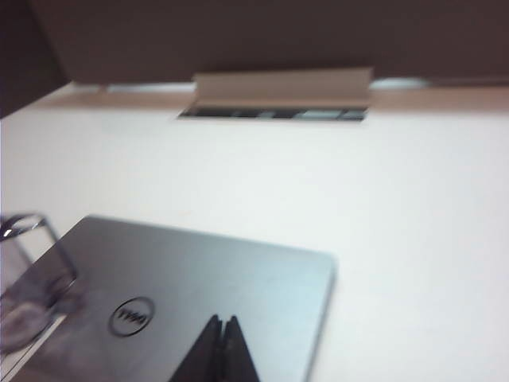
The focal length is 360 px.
(1) If this photo were printed mirror-reversed across a two-page spread, which page would the Dell logo be on, right or left?
Solution: right
(2) If I nudge the Dell logo horizontally to decrease its separation from the gripper, does it move left or right?
Solution: right
(3) If this photo were rotated a quarter turn clockwise, which part would the cup end up in, bottom or top?
Solution: top
(4) From the camera's view, which side of the cup, left or right, is farther from the gripper?
Solution: left
